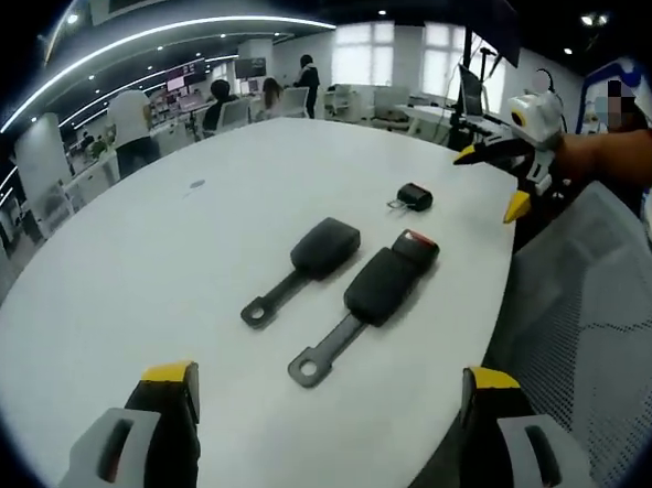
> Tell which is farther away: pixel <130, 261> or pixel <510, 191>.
pixel <510, 191>
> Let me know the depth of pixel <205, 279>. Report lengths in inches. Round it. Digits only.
10
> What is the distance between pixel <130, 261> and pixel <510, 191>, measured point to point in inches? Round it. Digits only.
32
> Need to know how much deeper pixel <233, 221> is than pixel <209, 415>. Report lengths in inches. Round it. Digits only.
8
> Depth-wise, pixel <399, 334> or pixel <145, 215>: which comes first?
pixel <399, 334>
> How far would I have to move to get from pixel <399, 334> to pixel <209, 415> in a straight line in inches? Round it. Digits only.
7
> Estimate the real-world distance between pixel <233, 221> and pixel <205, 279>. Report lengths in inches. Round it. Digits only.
4
